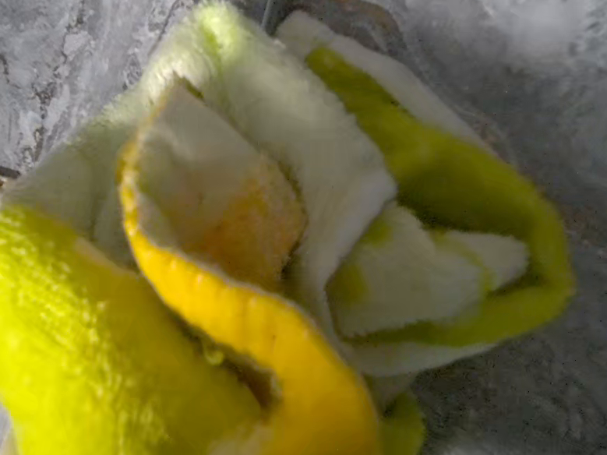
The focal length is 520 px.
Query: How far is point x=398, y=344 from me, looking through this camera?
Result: About 10.3 centimetres from the camera.
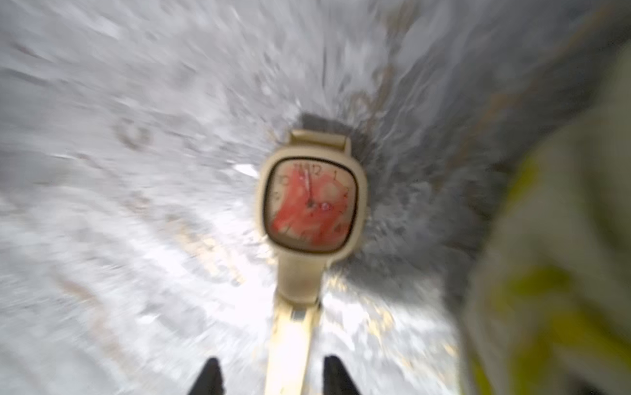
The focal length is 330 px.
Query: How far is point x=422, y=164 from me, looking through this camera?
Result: About 10.3 centimetres from the camera.
